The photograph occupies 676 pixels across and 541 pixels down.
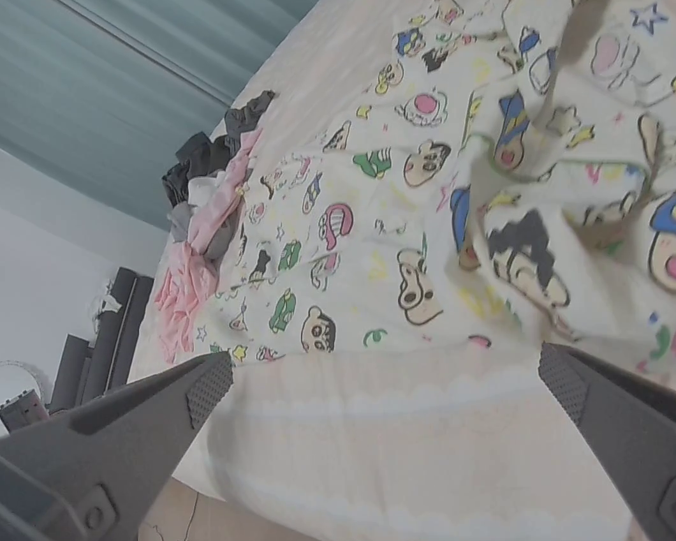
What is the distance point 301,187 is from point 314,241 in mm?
114

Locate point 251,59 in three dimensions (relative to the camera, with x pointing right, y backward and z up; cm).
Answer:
(-47.8, -145.7, 105.8)

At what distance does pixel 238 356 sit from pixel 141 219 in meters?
2.77

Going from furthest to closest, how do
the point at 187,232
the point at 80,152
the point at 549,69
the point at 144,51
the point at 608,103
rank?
the point at 80,152, the point at 144,51, the point at 187,232, the point at 549,69, the point at 608,103

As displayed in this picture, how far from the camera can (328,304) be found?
274 millimetres

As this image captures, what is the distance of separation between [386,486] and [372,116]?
32.8cm

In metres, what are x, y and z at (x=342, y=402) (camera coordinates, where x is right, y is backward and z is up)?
(0.002, -0.262, -0.105)

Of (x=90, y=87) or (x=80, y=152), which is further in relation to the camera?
(x=80, y=152)

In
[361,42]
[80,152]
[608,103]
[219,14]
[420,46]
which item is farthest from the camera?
[80,152]

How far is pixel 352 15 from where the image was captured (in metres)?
0.53

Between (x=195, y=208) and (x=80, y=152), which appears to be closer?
(x=195, y=208)

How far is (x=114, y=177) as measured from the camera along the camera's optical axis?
219.5 centimetres

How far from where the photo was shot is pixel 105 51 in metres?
1.36

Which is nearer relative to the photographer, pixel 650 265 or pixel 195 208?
pixel 650 265

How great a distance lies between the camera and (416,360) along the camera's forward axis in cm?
21.7

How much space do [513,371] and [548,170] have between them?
0.11 meters

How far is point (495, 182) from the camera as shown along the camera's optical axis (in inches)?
6.46

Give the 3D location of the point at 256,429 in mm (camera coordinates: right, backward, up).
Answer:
(-89, -353, -173)

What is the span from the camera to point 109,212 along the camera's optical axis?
2.47 m

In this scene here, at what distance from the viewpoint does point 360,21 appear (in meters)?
0.50

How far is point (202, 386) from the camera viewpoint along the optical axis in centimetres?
8.7

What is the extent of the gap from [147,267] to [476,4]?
2945mm

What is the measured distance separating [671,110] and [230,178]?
2.255ft
